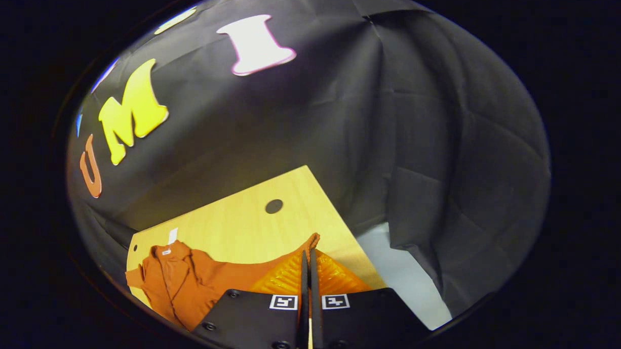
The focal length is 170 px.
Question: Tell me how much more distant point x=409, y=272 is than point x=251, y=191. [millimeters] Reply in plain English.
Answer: Point x=409, y=272 is more remote from the camera than point x=251, y=191 by 89 mm.

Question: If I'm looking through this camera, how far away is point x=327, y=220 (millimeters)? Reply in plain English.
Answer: Along the camera's viewing axis, point x=327, y=220 is 357 mm out.

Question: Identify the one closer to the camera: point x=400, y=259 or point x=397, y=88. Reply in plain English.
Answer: Of point x=400, y=259 and point x=397, y=88, the shallower in depth is point x=397, y=88.

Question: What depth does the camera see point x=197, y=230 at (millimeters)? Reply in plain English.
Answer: The distance from the camera to point x=197, y=230 comes out to 413 mm.

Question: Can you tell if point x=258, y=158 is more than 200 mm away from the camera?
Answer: yes

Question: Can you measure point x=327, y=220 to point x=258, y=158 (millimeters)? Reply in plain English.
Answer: The real-world distance between point x=327, y=220 and point x=258, y=158 is approximately 313 mm.

